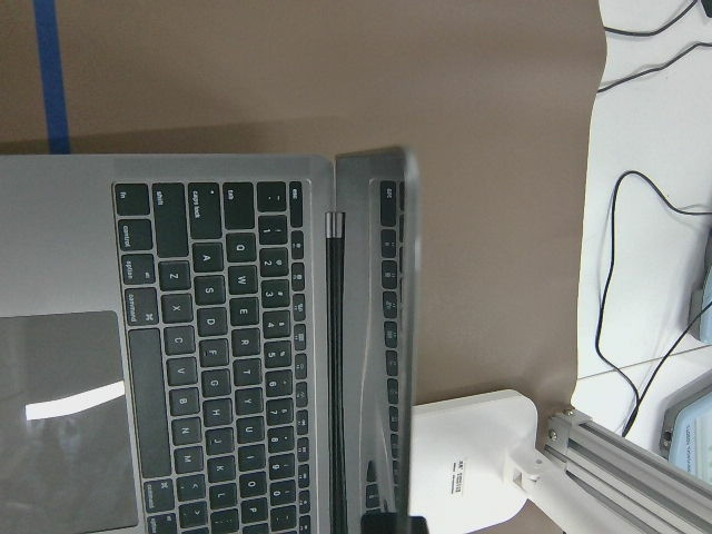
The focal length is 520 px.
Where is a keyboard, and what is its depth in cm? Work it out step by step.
Location: (216, 288)
Opposite edges: (129, 359), (310, 356)
Span in pixels = √((310 - 129)² + (359 - 356)²) = 181 px
Actual span ≈ 11.1 cm
Depth = focal length × actual span / span in pixels = 520 × 11.1 / 181 = 31.9 cm
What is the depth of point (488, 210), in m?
0.405
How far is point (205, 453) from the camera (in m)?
0.330
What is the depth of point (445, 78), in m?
0.368
